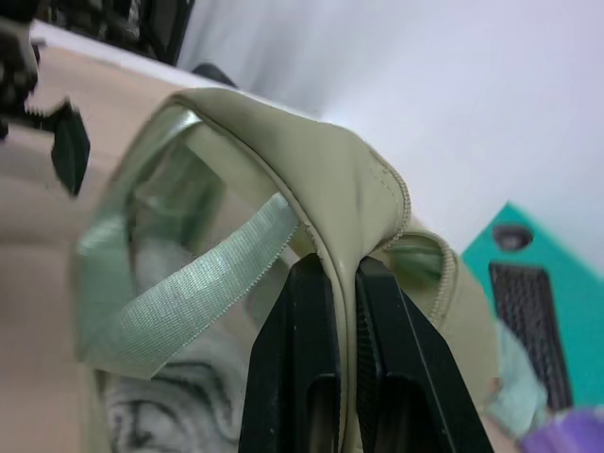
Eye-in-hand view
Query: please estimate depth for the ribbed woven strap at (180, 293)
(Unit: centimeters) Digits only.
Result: 9.9
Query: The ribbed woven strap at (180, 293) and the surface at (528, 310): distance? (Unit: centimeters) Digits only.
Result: 55.5
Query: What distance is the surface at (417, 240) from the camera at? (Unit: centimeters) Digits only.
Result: 12.2
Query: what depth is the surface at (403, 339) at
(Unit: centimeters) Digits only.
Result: 6.5
